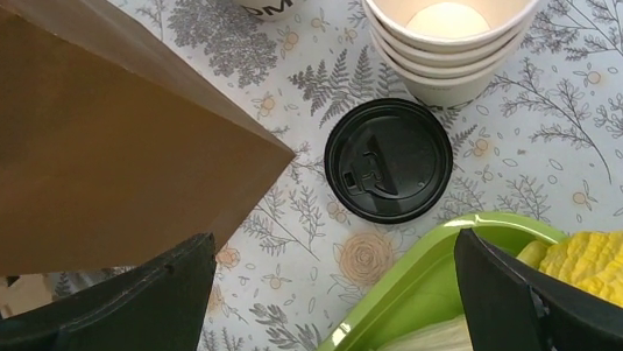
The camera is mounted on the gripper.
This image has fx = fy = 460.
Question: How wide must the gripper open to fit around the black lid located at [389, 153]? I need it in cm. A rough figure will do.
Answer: 9

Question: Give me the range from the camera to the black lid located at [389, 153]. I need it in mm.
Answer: 343

